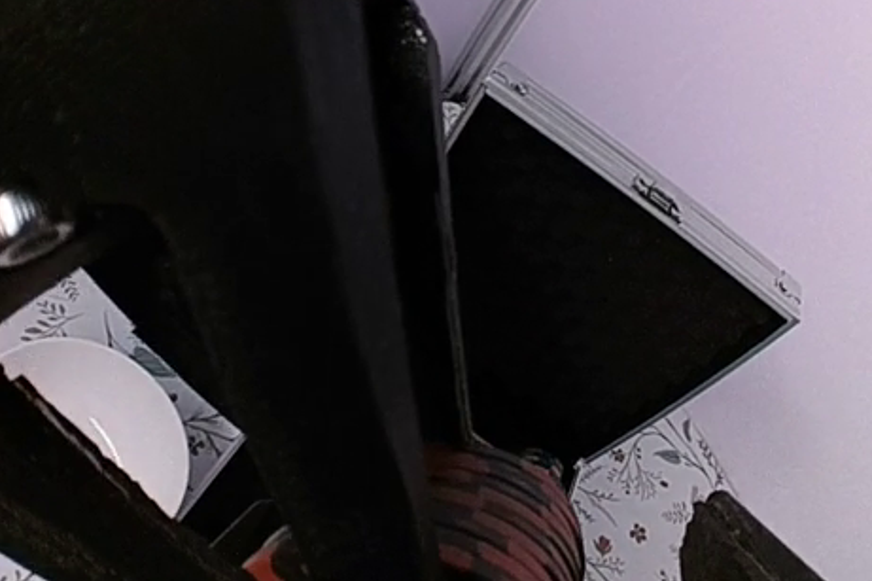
Query: Which way should someone move the white bowl at 91,385 so it appears centred left-to-right in the photo, with the camera unchanged?
[A] left [B] right
Result: [B]
Query: Keeping the gripper fixed, does the case at 613,299 need to slide rightward to come in line with it?
[A] Yes [B] No
Result: [B]
